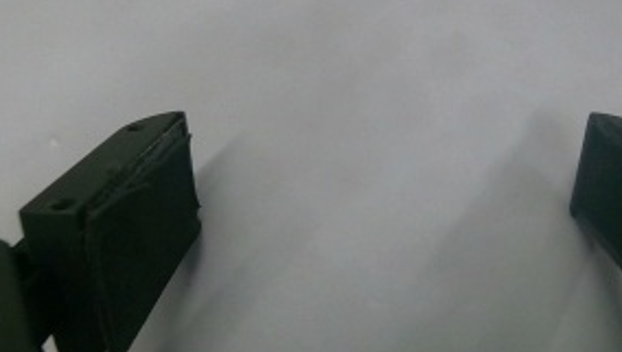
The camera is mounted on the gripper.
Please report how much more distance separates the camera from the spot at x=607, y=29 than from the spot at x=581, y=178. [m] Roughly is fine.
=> 0.03 m
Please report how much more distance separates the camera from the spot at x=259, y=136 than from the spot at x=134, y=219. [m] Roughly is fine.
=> 0.04 m
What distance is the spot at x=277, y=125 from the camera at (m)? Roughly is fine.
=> 0.11 m
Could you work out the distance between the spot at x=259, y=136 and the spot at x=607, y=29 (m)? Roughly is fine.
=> 0.09 m
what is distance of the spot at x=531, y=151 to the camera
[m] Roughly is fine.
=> 0.11 m
